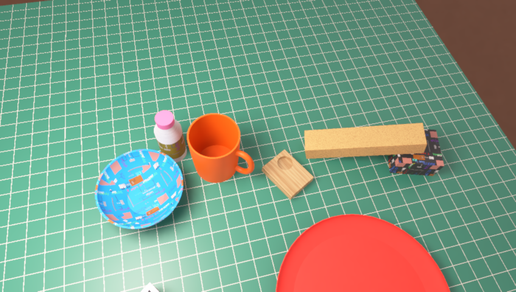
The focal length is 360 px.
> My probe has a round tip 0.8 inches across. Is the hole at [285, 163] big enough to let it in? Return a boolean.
true
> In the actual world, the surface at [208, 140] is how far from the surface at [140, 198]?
about 6.2 inches
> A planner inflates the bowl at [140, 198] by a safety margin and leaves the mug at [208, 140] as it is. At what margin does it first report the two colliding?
about 1.1 inches
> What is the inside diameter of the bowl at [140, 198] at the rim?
about 5.3 inches
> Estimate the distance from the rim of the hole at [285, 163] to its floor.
about 0.3 inches
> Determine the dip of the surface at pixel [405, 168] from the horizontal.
about 90 deg
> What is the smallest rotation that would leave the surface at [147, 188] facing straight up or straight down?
about 0 deg
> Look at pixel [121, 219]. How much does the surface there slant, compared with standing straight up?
about 36 deg
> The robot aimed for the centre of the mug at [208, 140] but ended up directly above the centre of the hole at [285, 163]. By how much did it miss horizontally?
about 5.0 inches
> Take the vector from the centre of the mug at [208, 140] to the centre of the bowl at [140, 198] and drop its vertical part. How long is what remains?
about 5.5 inches
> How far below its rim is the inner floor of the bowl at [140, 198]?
about 1.9 inches
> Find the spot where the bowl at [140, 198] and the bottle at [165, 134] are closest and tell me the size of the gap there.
about 0.3 inches
